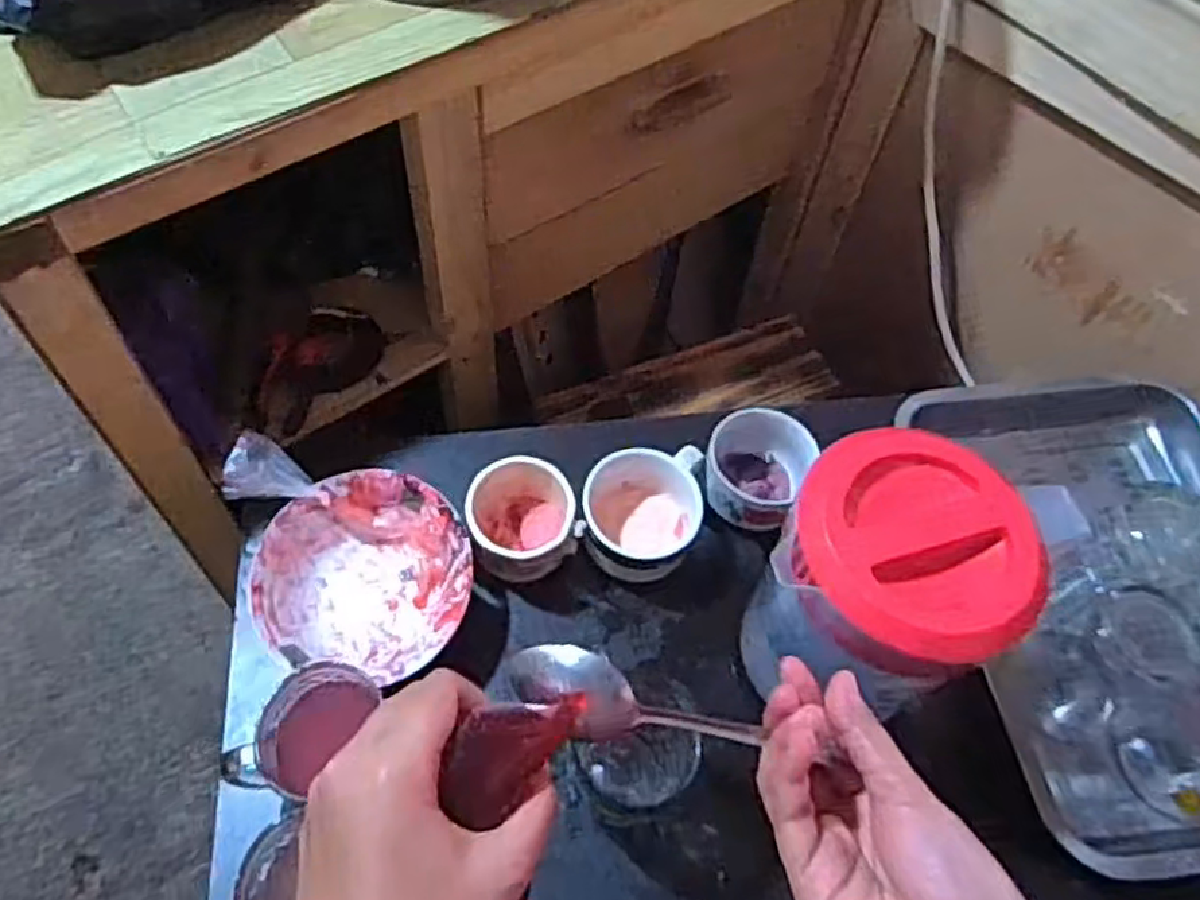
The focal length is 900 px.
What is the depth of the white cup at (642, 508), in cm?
68.1
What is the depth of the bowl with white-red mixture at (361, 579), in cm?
65.7
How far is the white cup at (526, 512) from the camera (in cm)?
67.7
